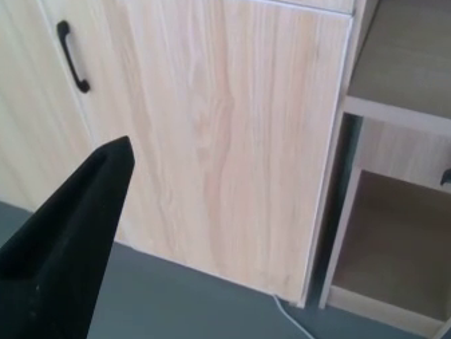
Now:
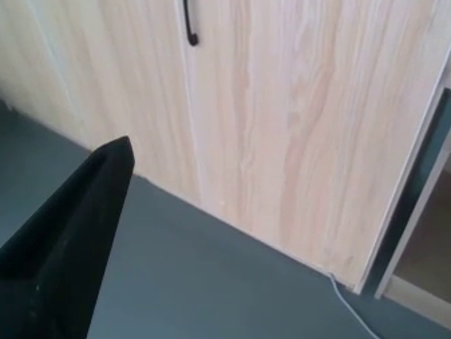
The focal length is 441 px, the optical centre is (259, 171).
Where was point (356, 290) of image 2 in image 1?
[300, 304]
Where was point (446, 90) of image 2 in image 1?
[345, 114]
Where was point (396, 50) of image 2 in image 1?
[290, 80]
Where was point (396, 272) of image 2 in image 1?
[335, 283]
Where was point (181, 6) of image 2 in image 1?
[62, 53]
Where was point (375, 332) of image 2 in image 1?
out of view
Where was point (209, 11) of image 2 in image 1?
[94, 56]
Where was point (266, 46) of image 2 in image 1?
[161, 86]
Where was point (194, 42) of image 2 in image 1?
[85, 88]
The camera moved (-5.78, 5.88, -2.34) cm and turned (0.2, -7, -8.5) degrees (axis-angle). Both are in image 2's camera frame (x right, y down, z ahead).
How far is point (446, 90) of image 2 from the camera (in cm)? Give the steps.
Same point in image 1: (345, 114)
Lens distortion: small
With the camera's turn undone = (345, 114) rotated by (-0.2, 7, 8.5) degrees = (410, 132)
Parallax in y = 132 − 90 = 42 px
Pixels from centre = 132 − 171 = -39 px
Depth = (focal length × move down − pixels from centre × move ahead) ÷ parallax = (441 × 5.88 − (-39) × (-2.34)) ÷ 42 = (2593.08 − 91.26) ÷ 42 = 2501.82 ÷ 42 = 59.6 cm
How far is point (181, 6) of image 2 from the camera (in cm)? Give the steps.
Same point in image 1: (62, 53)
Lens distortion: small
With the camera's turn undone = (62, 53) rotated by (-0.2, 7, 8.5) degrees = (142, 37)
Parallax in x = 142 − 181 = -39 px
Pixels from centre = 142 − 259 = -117 px
Depth = (focal length × move right − pixels from centre × move ahead) ÷ parallax = (441 × (-5.78) − (-117) × (-2.34)) ÷ (-39) = (-2548.98 − 273.78) ÷ (-39) = -2822.76 ÷ (-39) = 72.4 cm
